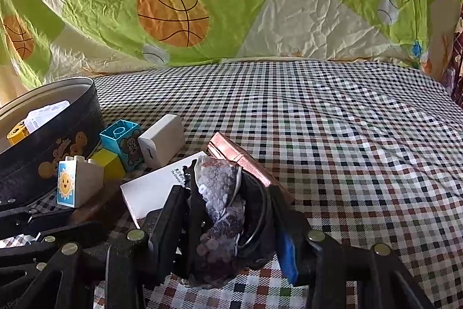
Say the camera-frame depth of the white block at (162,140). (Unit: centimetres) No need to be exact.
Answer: Roughly 21 centimetres.
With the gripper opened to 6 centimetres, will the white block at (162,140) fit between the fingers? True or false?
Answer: True
